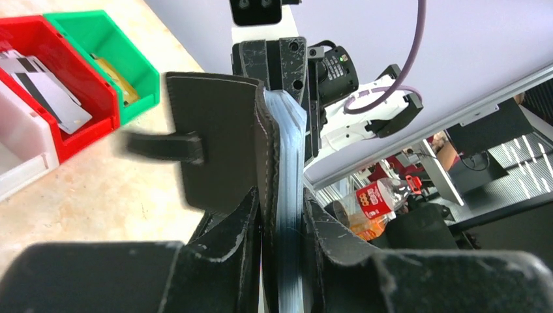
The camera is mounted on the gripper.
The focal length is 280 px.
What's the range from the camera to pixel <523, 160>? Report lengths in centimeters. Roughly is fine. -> 435
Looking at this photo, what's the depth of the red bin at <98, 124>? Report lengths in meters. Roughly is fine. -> 0.42
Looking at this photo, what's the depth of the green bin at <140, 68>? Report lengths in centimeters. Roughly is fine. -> 53
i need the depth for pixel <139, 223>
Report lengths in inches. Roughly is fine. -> 18
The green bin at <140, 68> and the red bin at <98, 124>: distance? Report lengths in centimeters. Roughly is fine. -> 16
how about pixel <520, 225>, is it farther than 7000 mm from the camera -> no
